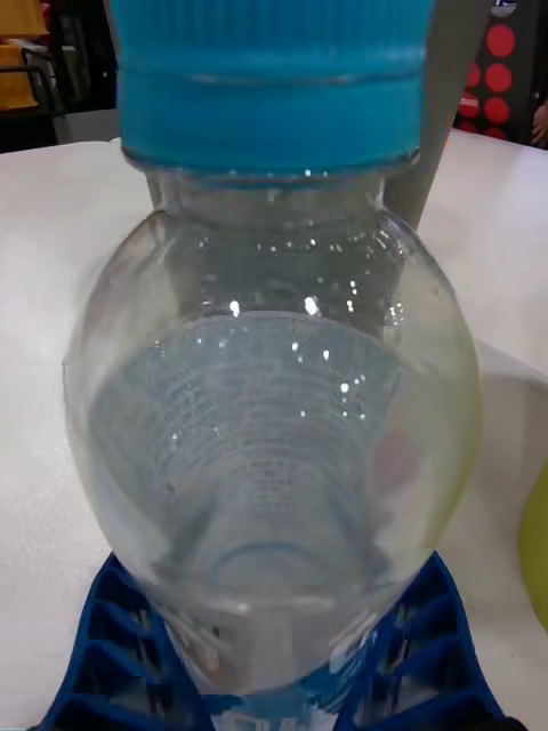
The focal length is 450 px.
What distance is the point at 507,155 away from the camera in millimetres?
726

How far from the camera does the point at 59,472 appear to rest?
0.24 meters

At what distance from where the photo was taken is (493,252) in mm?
462

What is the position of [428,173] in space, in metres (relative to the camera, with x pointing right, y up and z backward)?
(0.083, 0.102, -0.232)

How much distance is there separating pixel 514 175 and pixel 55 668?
0.77 meters

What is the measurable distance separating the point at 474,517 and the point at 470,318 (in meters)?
0.19

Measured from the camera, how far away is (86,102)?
3.636ft

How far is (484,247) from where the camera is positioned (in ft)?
1.55

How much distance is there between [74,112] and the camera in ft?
3.56

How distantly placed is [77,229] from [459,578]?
47.6cm

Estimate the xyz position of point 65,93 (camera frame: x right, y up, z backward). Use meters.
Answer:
(-0.491, 0.665, -1.068)

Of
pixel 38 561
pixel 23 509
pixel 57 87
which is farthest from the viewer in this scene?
pixel 57 87

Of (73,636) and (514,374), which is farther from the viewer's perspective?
(514,374)

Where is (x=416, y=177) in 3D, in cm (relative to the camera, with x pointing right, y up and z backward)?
(7.2, 9.3, -21.7)

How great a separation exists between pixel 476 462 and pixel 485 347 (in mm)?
119

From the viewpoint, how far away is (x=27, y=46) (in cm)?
96.6

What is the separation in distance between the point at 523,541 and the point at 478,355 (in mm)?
156

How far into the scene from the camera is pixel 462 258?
0.45 meters

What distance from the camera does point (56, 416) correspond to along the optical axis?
0.28m

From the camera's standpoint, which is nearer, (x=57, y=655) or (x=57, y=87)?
(x=57, y=655)

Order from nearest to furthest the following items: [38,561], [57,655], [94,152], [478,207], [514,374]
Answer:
[57,655], [38,561], [514,374], [478,207], [94,152]

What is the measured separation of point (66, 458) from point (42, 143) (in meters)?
1.06

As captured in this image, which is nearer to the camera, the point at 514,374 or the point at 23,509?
the point at 23,509
